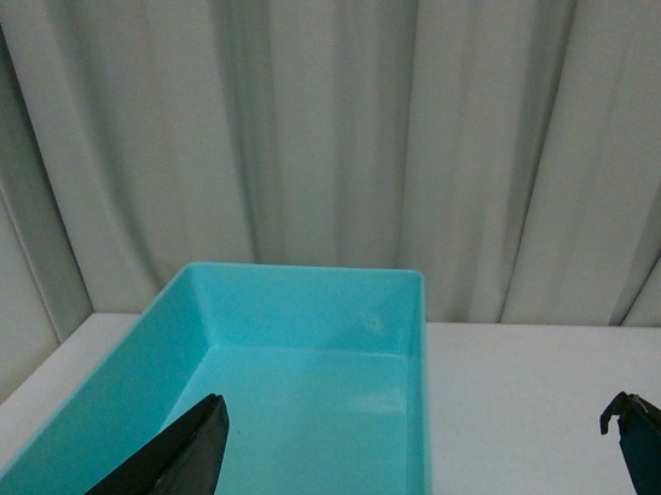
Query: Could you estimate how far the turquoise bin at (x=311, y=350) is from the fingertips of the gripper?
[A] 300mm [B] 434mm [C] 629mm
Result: [B]
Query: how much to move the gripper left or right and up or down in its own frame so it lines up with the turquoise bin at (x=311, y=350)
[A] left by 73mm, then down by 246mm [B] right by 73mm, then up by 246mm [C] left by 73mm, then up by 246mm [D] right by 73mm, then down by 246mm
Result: [A]
